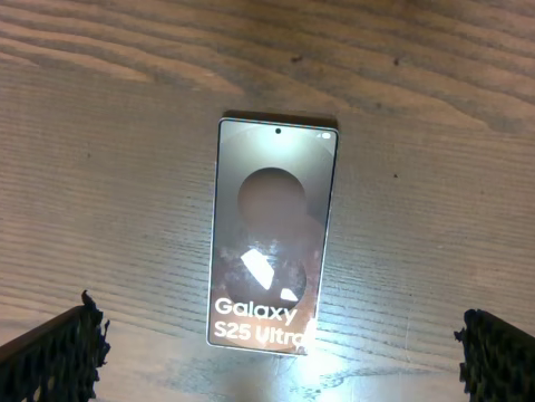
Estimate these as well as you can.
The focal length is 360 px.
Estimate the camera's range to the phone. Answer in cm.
Approx. 22.9 cm
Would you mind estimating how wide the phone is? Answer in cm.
Approx. 7.6 cm
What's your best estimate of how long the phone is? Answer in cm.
Approx. 16.5 cm
